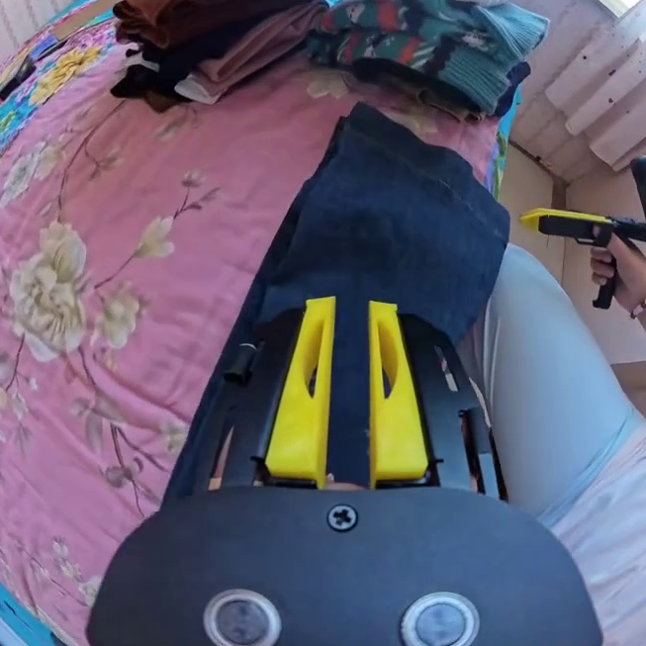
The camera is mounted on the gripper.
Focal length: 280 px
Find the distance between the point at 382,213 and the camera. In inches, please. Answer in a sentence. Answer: In this image, the depth of the point at 382,213 is roughly 10.1 in.
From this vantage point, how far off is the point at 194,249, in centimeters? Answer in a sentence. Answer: In this image, the depth of the point at 194,249 is roughly 25.4 cm.
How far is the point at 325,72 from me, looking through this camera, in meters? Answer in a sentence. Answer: From the lens, the point at 325,72 is about 0.314 m away.
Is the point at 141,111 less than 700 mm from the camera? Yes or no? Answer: yes
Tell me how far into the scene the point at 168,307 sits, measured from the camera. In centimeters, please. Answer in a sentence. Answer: The z-distance from the camera to the point at 168,307 is 24.3 cm.
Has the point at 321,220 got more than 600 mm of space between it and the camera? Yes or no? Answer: no
